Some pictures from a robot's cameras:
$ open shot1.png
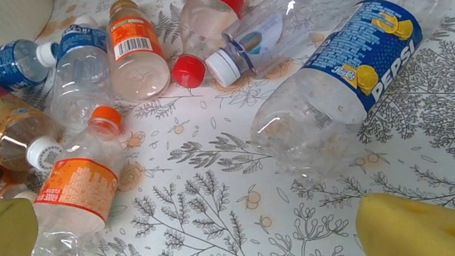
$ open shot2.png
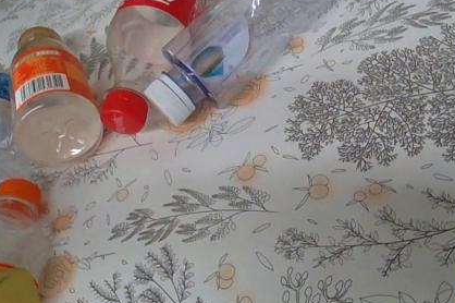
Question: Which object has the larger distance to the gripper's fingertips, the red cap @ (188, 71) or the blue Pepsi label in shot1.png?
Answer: the red cap

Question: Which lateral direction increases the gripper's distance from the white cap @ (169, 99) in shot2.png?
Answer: right

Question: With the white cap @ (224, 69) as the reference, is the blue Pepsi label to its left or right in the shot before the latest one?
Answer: right

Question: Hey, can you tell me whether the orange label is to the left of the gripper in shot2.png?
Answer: yes

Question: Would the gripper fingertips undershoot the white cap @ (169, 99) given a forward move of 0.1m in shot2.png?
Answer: yes

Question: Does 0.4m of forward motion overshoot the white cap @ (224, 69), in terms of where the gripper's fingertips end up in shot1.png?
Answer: yes

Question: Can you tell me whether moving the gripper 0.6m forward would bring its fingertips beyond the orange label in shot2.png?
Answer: yes

